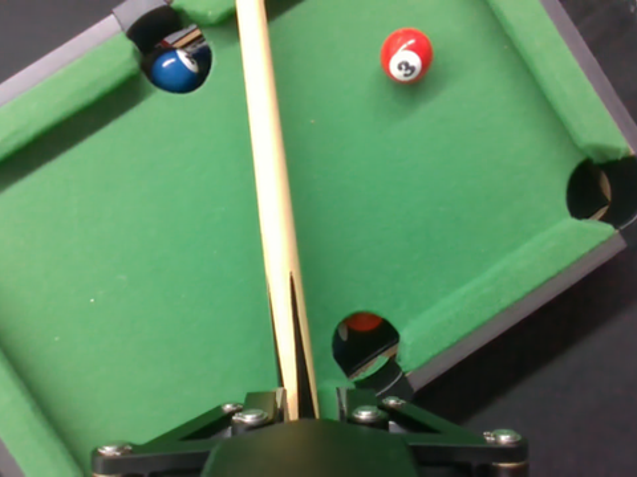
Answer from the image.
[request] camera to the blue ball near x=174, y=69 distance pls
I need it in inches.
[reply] approximately 11.8 in
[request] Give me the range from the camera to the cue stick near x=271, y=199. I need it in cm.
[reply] approximately 27.5 cm
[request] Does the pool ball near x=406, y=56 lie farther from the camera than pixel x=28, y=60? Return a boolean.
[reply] false
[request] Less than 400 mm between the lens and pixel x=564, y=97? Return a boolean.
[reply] true
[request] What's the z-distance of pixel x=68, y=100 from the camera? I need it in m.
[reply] approximately 0.278 m
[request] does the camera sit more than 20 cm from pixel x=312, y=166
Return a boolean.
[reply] true
